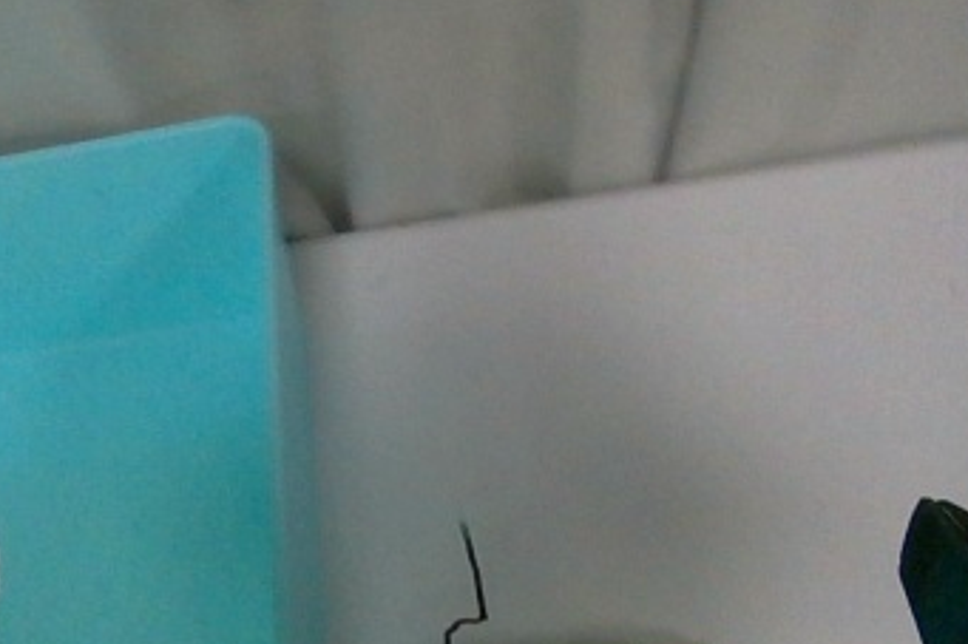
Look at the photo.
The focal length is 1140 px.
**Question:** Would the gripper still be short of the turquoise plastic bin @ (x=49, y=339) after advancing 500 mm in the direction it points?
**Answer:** No.

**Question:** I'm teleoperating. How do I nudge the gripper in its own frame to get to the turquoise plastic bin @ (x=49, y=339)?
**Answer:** Shift 12.0 cm to the left, 18.0 cm down and 30.1 cm forward.

